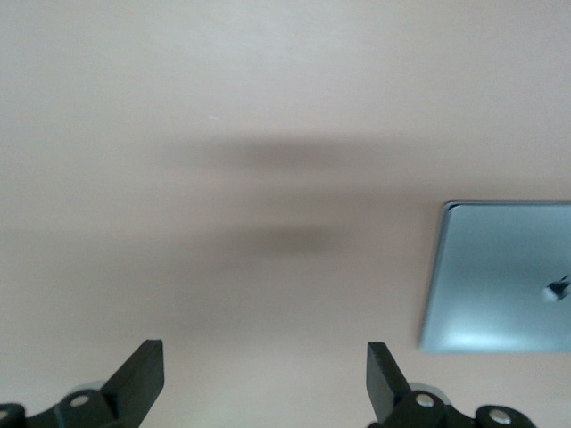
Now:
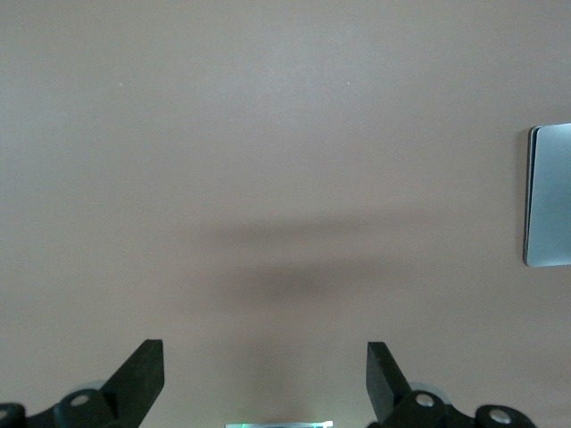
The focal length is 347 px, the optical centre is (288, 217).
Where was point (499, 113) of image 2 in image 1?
[406, 180]
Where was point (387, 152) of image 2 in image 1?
[259, 214]
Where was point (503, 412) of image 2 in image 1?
on the gripper
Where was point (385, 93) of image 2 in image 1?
[260, 136]
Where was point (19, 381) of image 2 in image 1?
out of view
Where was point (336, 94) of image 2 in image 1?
[191, 131]
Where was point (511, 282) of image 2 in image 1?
[398, 367]
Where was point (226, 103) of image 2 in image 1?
[28, 124]
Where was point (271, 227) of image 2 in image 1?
[106, 290]
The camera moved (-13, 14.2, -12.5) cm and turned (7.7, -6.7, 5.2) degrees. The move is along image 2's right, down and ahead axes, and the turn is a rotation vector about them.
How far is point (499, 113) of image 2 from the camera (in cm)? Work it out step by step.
Same point in image 1: (406, 180)
Lens distortion: small
With the camera's turn undone = (406, 180) rotated by (-7.7, 6.7, -5.2) degrees = (450, 213)
Disparity in y = 213 - 113 = 100 px
Pixels from centre = 213 - 217 = -4 px
Depth = (focal length × move down - pixels from centre × move ahead) / disparity = (347 × 14.2 - (-4) × (-12.5)) / 100 = (4927.4 - 50) / 100 = 4877.4 / 100 = 48.8 cm
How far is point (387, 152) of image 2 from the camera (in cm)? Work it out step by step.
Same point in image 1: (259, 214)
Lens distortion: small
With the camera's turn undone = (259, 214) rotated by (-7.7, 6.7, -5.2) degrees = (302, 262)
Disparity in y = 262 - 152 = 110 px
Pixels from centre = 262 - 217 = 45 px
Depth = (focal length × move down - pixels from centre × move ahead) / disparity = (347 × 14.2 - 45 × (-12.5)) / 110 = (4927.4 - (-562.5)) / 110 = 5489.9 / 110 = 49.9 cm
